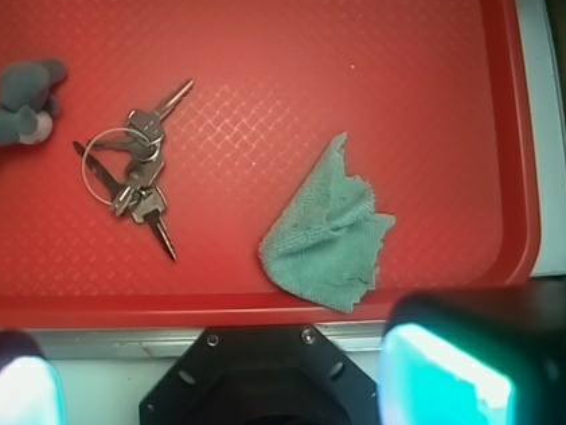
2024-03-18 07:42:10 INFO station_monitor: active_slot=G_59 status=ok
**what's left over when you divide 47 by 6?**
the remainder is 5, since 6 times 7 is 42.

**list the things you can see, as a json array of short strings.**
["red tray", "bunch of keys on a ring", "teal cloth", "grey soft toy", "black gripper parts"]

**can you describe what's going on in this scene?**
a shallow tray sits on a pale surface, seen from above, with a bunch of keys on a ring and a crumpled teal cloth lying in it. part of a grey soft toy pokes in at the left edge. black gripper parts show along the bottom, with bright glowing patches at the corners.

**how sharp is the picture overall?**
a bit soft and grainy

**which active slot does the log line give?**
the active slot is G_59.

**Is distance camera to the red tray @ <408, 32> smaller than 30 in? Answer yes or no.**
Yes

